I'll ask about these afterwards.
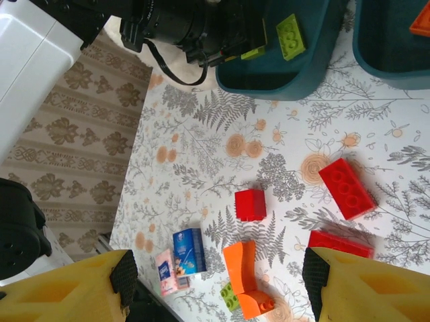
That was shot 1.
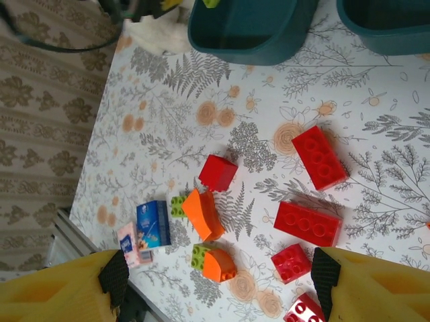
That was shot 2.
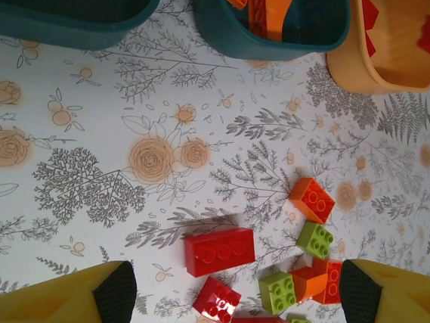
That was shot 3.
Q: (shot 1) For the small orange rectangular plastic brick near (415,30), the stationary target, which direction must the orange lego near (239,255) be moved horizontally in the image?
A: right
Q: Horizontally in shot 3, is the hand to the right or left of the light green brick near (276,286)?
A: left
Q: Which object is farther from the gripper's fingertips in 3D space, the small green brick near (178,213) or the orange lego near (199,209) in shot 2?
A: small green brick
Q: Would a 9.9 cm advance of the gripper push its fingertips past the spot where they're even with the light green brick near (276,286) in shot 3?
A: No
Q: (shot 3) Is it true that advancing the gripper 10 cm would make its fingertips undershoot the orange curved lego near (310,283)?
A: Yes
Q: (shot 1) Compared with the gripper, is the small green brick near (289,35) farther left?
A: No
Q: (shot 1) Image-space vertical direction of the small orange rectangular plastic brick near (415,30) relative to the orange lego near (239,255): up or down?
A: up
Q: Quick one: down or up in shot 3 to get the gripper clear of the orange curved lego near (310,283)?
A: up
